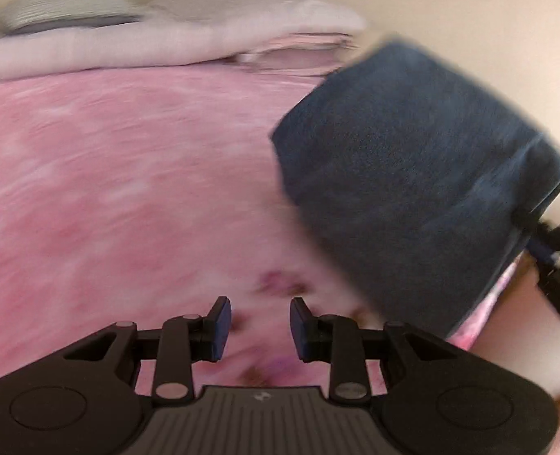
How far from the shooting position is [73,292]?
0.205 m

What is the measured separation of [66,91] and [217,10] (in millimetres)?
496

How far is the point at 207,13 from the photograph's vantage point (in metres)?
0.703

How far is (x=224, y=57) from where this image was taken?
0.792m

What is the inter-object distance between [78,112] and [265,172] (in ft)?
1.105

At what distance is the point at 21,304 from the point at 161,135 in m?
0.324

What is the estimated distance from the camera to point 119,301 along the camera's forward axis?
221 millimetres

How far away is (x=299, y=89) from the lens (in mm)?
799

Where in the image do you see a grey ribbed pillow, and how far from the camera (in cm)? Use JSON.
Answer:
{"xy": [62, 7], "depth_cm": 44.0}

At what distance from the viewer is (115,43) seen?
0.529 metres

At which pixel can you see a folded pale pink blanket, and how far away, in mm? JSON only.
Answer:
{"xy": [170, 37], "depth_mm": 599}

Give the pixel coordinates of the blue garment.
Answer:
[410, 165]

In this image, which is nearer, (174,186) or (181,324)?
(181,324)

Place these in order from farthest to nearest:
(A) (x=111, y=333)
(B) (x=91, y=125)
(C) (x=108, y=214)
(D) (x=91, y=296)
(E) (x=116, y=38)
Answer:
(E) (x=116, y=38) > (B) (x=91, y=125) > (C) (x=108, y=214) > (D) (x=91, y=296) > (A) (x=111, y=333)

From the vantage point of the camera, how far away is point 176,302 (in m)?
0.241

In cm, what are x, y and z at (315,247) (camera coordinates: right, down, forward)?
(4.1, 2.3, 35.0)

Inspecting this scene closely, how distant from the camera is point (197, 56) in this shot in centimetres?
68.2

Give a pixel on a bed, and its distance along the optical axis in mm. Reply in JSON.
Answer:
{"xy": [103, 182], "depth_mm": 315}

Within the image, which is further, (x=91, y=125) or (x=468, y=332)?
(x=91, y=125)

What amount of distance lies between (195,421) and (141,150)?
15.83 inches

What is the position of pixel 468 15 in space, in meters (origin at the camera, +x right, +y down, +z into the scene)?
(0.711, -0.780, 0.760)
